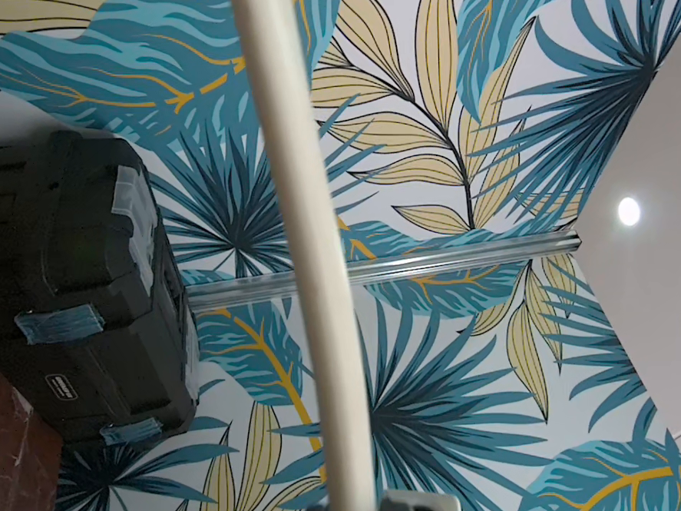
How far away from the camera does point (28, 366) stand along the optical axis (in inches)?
23.95

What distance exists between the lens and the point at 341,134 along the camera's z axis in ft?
2.419

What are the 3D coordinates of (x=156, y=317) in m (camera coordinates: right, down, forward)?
(-0.218, 0.068, 0.625)

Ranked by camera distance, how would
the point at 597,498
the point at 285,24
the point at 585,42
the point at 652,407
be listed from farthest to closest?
1. the point at 652,407
2. the point at 597,498
3. the point at 585,42
4. the point at 285,24

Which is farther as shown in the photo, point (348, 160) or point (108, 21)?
point (348, 160)

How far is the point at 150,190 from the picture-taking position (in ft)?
2.147

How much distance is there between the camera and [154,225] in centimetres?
65.7

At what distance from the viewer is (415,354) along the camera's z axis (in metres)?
0.917

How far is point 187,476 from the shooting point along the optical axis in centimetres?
80.2

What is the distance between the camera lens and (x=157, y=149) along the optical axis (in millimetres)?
693

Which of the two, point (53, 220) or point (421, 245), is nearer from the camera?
point (53, 220)

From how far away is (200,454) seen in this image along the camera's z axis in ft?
2.692

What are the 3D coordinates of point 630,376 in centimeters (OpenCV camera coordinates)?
(50.3, 19.3, 89.0)

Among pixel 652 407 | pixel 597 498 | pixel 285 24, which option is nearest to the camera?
pixel 285 24

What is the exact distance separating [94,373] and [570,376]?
741 mm

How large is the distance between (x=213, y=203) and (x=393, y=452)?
460 millimetres

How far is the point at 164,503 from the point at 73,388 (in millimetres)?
241

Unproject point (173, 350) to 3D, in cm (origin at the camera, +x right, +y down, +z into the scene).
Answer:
(-22.0, 11.5, 69.5)

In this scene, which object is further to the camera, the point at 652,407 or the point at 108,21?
the point at 652,407

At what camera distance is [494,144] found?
821 millimetres

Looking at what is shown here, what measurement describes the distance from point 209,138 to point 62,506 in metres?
0.547

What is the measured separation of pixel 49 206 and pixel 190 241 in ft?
1.069

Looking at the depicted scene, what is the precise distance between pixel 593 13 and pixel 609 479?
643 millimetres
